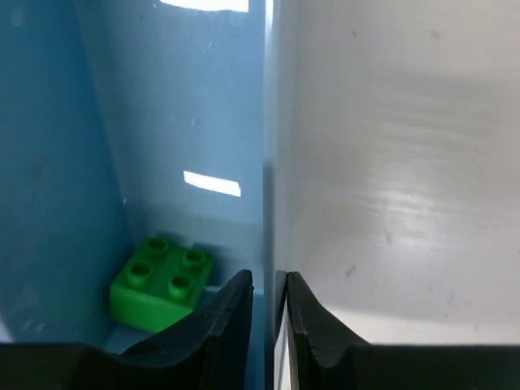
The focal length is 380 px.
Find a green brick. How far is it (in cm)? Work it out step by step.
Pixel: (156, 288)
Endpoints: (140, 328), (175, 244)
Apparent span = √((175 − 140)² + (328 − 244)²) = 91 px
Physical span ≈ 3.6 cm
Distance = focal length × physical span / apparent span = 380 × 3.6 / 91 = 15.0 cm
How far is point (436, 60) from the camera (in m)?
0.117
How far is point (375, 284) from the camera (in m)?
0.169
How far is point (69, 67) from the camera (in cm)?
11.7
